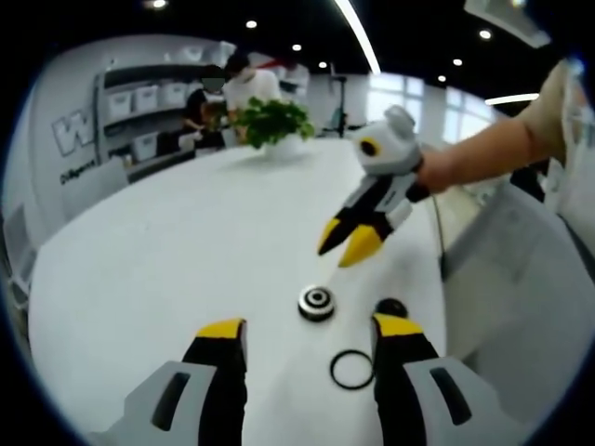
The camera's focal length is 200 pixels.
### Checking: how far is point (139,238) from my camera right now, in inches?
Looks like 12.7 inches.

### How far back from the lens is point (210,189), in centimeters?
Approximately 55.8 centimeters.

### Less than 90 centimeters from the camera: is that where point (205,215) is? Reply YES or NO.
YES

